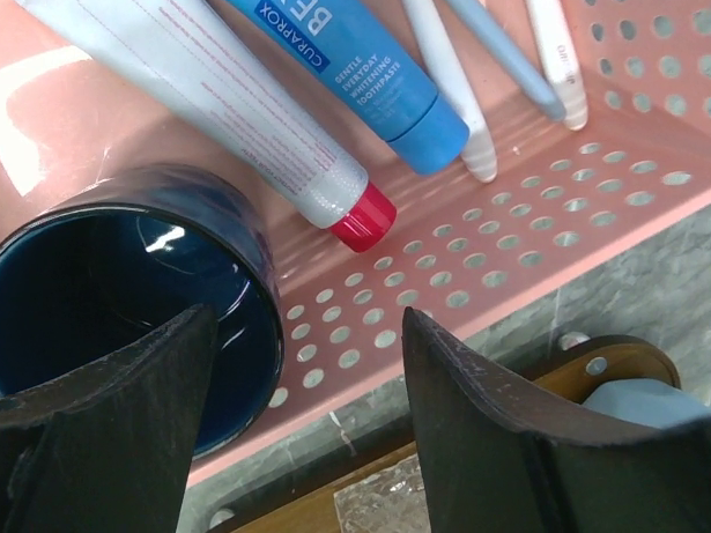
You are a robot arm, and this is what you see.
Which side of the image centre has room free of the toothpaste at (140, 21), right or left?
Answer: right
If this photo were rotated 180 degrees, would the toothpaste end up left of centre?
Answer: no
If something struck the dark blue mug on its left as seen in the photo, would the dark blue mug move toward the edge or the middle of the frame?
Answer: the middle
